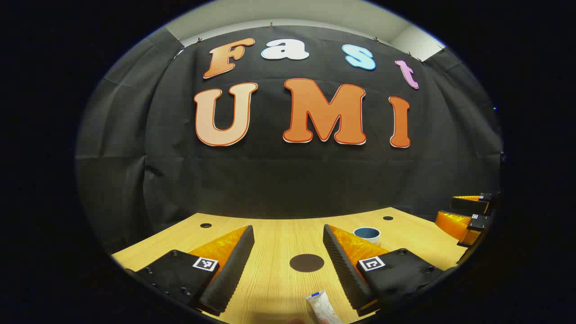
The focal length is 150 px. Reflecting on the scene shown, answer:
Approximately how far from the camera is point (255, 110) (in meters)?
0.591

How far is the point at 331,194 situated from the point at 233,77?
823mm

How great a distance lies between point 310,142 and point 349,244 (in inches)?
21.40

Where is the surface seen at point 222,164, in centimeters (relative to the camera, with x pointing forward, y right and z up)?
(61.1, -30.2, 0.6)

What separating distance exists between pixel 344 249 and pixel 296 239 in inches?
16.26

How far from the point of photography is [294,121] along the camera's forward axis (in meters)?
0.587

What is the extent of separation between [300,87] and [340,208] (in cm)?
67.7

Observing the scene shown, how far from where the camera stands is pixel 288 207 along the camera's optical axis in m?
0.628

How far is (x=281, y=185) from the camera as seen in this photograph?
62.1 centimetres

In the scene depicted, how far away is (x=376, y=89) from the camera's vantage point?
56.6 cm

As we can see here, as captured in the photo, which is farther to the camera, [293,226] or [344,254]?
[293,226]

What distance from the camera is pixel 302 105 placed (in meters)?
0.585

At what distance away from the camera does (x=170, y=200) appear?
0.566m

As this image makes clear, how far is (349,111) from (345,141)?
17.3 centimetres

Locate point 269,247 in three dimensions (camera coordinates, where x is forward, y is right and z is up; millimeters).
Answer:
(388, -61, -295)

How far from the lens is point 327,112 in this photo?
1.924ft

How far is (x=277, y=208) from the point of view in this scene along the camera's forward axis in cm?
62.8

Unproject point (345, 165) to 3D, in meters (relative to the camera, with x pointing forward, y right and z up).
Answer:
(0.617, 0.257, -0.001)

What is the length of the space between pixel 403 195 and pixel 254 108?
3.125 ft

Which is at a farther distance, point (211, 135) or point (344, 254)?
point (211, 135)

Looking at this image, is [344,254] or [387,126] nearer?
[344,254]
